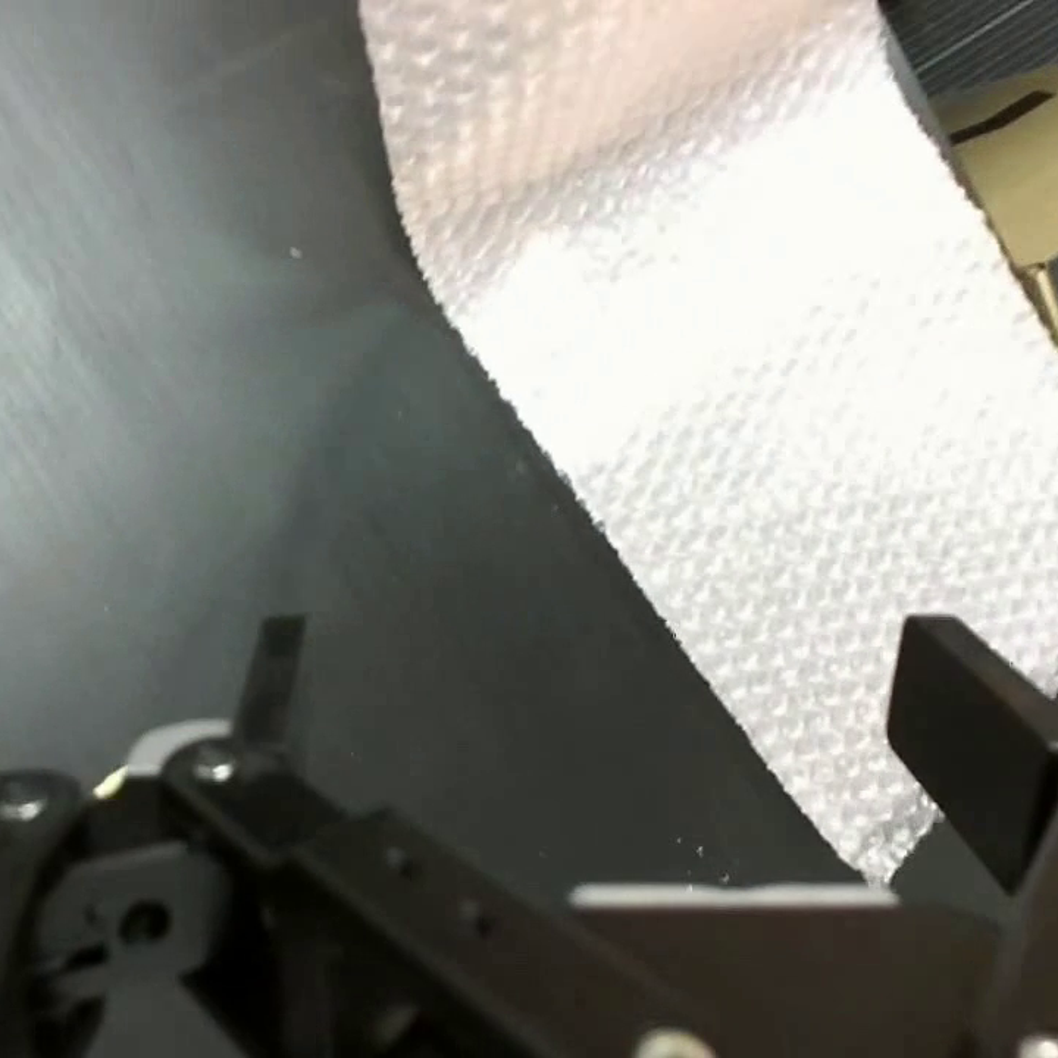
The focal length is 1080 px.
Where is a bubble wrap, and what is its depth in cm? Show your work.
Position in the image: (769, 426)
Edge pixels: (562, 474), (992, 234)
Apparent span = sqrt((992 - 562)**2 + (474 - 234)**2) = 492 px
Actual span ~ 20.6 cm
Depth = focal length * actual span / apparent span = 1080 * 20.6 / 492 = 45.2 cm
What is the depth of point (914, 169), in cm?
43.8
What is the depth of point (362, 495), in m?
0.416
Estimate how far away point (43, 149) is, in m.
0.387
